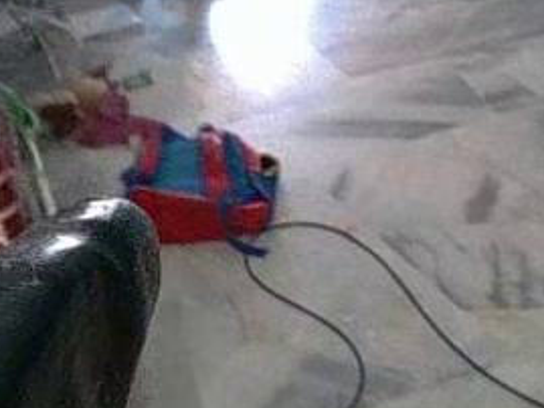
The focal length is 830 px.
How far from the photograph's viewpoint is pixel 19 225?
18.43 inches

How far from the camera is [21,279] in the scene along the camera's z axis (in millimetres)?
77

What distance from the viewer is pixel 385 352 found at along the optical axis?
116.9cm

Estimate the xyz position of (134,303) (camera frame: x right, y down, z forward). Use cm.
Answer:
(-1.5, 1.1, 9.3)

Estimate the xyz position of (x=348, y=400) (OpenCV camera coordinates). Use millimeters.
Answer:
(104, 264, 1107)

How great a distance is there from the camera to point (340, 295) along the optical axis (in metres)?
1.281

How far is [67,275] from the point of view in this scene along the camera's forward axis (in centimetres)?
7.8

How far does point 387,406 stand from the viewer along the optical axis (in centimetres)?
109.0

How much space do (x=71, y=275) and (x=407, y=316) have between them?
3.860 ft

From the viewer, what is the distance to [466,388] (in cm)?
109.3

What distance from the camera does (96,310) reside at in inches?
3.21

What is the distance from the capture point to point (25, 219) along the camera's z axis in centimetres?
47.8

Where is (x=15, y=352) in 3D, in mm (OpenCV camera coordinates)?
(-20, 12, 68)
